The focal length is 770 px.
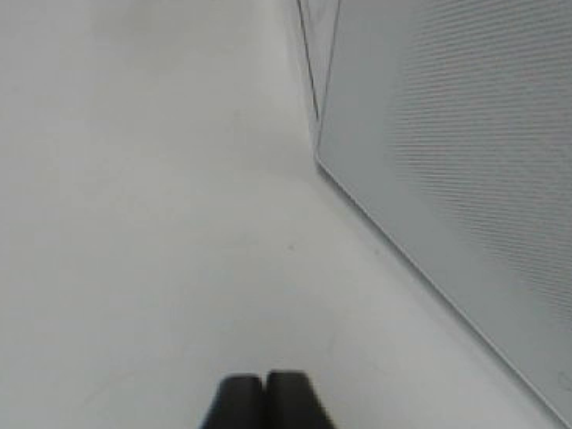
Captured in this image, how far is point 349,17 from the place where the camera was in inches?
14.03

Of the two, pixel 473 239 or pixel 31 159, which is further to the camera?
pixel 31 159

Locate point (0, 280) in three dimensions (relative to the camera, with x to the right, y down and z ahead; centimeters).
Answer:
(-15.0, 3.4, 40.0)

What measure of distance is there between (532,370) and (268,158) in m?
0.19

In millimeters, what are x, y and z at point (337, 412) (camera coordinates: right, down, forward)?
(24, 95, 368)

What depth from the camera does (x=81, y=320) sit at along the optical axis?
389 mm

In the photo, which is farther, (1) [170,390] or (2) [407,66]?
(1) [170,390]

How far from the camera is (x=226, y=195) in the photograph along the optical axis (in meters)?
0.44

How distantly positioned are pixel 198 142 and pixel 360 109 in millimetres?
120

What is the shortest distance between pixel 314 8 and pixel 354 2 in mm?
101

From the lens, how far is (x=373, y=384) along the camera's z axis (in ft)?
1.24

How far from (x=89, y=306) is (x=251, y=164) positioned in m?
0.13

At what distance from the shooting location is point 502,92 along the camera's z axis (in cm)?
29.6

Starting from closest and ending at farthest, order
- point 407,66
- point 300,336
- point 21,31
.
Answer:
1. point 407,66
2. point 300,336
3. point 21,31

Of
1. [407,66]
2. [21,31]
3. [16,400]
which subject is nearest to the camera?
[407,66]

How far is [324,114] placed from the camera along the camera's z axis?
416mm

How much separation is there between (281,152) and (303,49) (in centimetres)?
9.0

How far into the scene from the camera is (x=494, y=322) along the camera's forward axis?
0.37 meters

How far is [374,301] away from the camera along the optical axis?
405 millimetres

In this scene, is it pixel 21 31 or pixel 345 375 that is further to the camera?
pixel 21 31

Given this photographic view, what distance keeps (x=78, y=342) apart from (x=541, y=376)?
8.79 inches

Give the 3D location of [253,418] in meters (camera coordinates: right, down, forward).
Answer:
(-0.004, 0.027, 0.101)

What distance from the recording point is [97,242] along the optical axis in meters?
0.42
